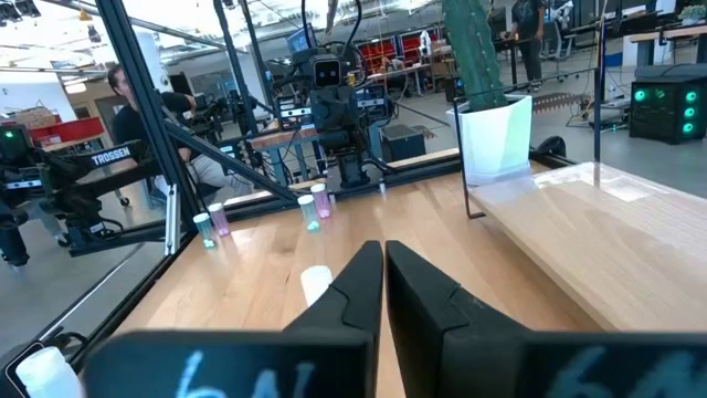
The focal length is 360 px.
Query: Calculate the end-effector-frame translation, excluding approach, that aligns the gripper with the bottle at 48,376. Tell me briefly.
Result: Go 11.7 inches left and 8.7 inches down.
Query: left or right of the jaws: the paler wooden board at 610,230
Tell me briefly.
Result: I'm going with right.
Query: Robot self-check: advance 3 inches in gripper direction; still short of the bottle at 48,376? True or false?
Result: True.
Query: How far must I push the gripper forward so the fingertips line up with the paler wooden board at 610,230? Tell me briefly.
Result: 8.7 inches along the approach axis.
